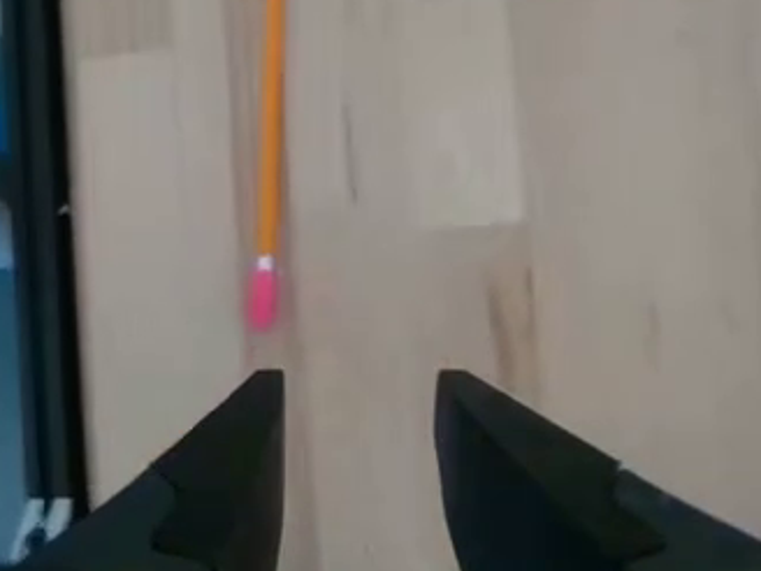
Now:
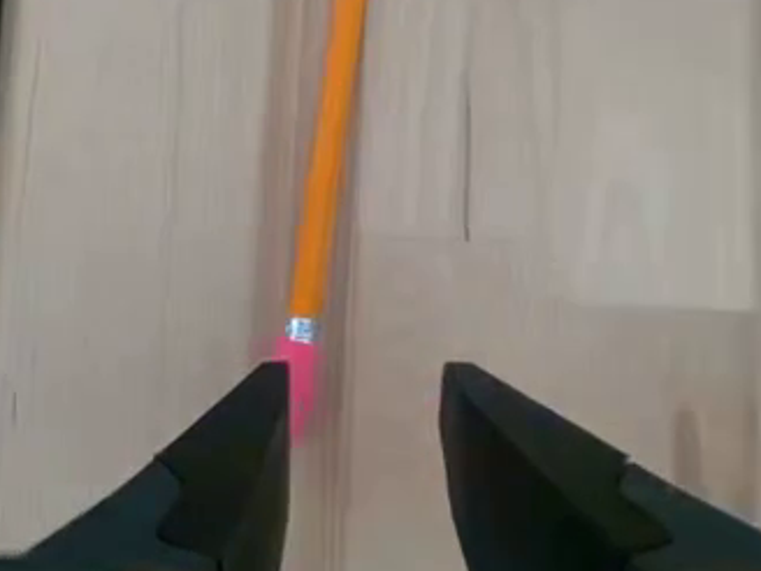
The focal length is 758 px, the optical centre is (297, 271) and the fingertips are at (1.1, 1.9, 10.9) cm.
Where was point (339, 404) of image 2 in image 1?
[294, 307]
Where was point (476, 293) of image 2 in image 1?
[364, 230]
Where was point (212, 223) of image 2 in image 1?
[209, 214]
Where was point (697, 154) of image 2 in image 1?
[483, 130]
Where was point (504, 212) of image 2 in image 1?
[375, 179]
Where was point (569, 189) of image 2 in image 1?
[411, 160]
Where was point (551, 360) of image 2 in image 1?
[412, 267]
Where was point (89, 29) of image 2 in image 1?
[121, 102]
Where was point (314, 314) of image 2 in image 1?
[272, 253]
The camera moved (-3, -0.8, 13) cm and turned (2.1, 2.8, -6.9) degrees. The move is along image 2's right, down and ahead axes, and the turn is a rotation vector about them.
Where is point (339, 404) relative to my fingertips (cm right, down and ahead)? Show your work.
In image 1: (294, 307)
Lens distortion: small
Without the rotation = (294, 307) rotated by (-2.1, -2.8, 6.9) degrees = (251, 332)
Disparity in x = 251 - 339 = -88 px
Pixels from centre = 251 - 297 = -46 px
Depth = (focal length * move right - pixels from centre * move ahead) / disparity = (758 * (-3) - (-46) * 13) / (-88) = (-2274 - (-598)) / (-88) = -1676 / (-88) = 19.0 cm
Right of the camera = (x - centre x) * depth / focal length = (339 - 297) * 19.0 / 758 = 1.1 cm
Down from the camera = (y - centre y) * depth / focal length = (404 - 271) * 19.0 / 758 = 3.3 cm
From the fingertips = (right, down, depth) - fingertips = (1.1, 3.3, 19.0) - (1.1, 1.9, 10.9) = (0.0, 1.4, 8.1) cm
Is that point where the fingertips would close? no
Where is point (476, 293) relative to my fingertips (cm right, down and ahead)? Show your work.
In image 1: (364, 230)
Lens distortion: small
Without the rotation = (364, 230) rotated by (-2.1, -2.8, 6.9) degrees = (330, 264)
Disparity in x = 330 - 476 = -146 px
Pixels from centre = 330 - 297 = 33 px
Depth = (focal length * move right - pixels from centre * move ahead) / disparity = (758 * (-3) - 33 * 13) / (-146) = (-2274 - 429) / (-146) = -2703 / (-146) = 18.5 cm
Right of the camera = (x - centre x) * depth / focal length = (476 - 297) * 18.5 / 758 = 4.4 cm
Down from the camera = (y - centre y) * depth / focal length = (293 - 271) * 18.5 / 758 = 0.5 cm
From the fingertips = (right, down, depth) - fingertips = (4.4, 0.5, 18.5) - (1.1, 1.9, 10.9) = (3.3, -1.4, 7.6) cm
Is that point where the fingertips would close? no
